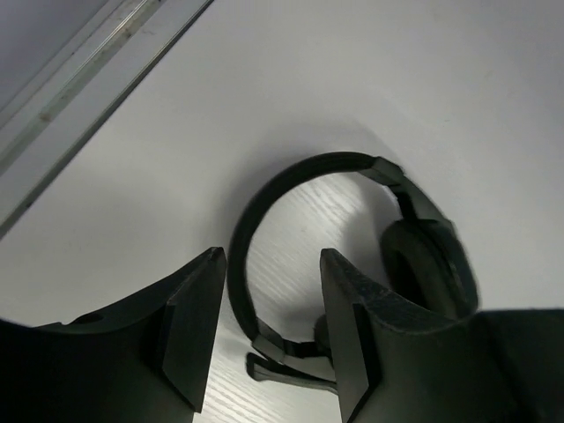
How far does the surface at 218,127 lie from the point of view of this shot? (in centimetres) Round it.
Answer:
~25 centimetres
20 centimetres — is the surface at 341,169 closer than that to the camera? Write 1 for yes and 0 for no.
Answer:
0
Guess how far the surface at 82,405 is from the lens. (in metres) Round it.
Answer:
~0.06 metres
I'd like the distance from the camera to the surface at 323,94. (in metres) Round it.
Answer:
~0.27 metres
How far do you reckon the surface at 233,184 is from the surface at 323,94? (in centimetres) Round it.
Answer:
~10 centimetres
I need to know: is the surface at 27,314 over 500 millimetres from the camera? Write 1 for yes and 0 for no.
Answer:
0
